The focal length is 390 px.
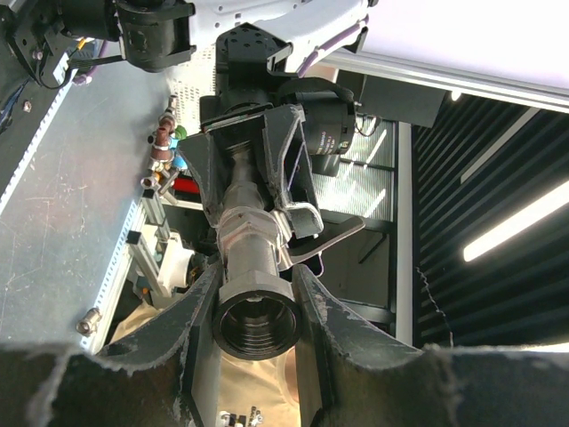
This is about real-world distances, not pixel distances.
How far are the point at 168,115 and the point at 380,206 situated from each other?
392.6 cm

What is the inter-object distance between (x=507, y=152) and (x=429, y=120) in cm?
243.2

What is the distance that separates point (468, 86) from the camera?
836mm

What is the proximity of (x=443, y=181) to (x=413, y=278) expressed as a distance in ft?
3.348

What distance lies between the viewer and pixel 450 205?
144.58 inches

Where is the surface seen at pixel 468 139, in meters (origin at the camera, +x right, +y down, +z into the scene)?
(1.690, -0.687, 3.640)

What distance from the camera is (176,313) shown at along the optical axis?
88 mm

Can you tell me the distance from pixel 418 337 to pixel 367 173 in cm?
194.3

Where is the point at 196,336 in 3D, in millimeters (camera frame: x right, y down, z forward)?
(-18, 24, 75)

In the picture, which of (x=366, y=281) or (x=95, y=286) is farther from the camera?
(x=366, y=281)

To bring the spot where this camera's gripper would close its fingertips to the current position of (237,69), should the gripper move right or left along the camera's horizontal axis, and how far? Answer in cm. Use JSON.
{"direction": "left", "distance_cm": 3.2}

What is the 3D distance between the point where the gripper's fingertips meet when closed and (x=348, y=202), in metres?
4.558

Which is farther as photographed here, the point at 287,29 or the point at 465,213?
the point at 465,213

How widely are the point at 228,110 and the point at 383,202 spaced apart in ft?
14.400

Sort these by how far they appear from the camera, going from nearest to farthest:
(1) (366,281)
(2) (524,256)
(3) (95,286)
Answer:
1. (3) (95,286)
2. (2) (524,256)
3. (1) (366,281)

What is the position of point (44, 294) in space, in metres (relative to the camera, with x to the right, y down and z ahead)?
(-0.326, 0.110, 0.498)

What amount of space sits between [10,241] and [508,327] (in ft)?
9.872

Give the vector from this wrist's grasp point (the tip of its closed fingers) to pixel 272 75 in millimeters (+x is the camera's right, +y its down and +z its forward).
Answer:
(-1, -144, 199)

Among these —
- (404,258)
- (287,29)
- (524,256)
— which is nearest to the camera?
(287,29)

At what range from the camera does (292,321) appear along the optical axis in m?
0.085

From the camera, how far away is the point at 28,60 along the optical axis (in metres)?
0.380

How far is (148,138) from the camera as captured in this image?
0.809 metres

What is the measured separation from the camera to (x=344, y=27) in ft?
1.504

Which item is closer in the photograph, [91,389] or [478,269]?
[91,389]

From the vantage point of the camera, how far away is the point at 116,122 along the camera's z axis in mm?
639

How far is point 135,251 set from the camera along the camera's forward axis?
82.6 cm

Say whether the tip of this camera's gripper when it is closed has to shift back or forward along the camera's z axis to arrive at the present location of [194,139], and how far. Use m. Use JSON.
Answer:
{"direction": "forward", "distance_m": 0.085}
